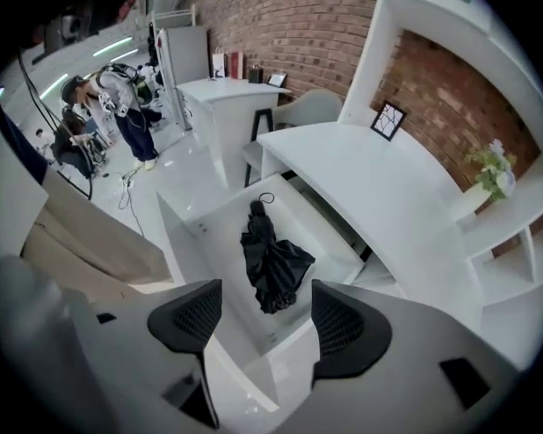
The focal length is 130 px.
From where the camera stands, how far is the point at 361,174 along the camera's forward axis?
0.829 ft

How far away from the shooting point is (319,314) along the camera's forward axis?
7.5 cm

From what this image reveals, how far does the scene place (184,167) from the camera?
4.325 ft

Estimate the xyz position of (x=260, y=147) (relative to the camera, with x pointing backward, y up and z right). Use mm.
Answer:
(-797, 448, -70)

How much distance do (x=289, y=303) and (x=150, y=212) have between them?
1.463 metres

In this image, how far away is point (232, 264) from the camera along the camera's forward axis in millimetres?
334

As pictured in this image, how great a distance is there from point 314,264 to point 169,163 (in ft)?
6.148

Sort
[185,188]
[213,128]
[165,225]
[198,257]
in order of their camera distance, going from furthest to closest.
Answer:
[185,188] > [213,128] > [198,257] > [165,225]

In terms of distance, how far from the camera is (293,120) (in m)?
0.771

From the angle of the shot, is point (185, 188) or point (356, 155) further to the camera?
point (185, 188)

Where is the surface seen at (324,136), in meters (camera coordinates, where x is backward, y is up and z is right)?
(-0.320, 0.220, 0.146)

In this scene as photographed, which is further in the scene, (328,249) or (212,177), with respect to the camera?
(212,177)

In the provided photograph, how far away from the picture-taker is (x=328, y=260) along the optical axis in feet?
1.155

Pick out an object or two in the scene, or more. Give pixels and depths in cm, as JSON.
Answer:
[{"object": "open drawer", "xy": [191, 224], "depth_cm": 30.6}, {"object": "black umbrella", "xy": [272, 262], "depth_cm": 28.3}, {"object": "desk", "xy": [360, 175], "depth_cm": 25.1}]

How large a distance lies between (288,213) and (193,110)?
57.06 inches

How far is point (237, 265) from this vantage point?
33.5cm

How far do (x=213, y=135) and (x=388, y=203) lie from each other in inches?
38.49

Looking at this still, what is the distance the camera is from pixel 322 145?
0.952 feet
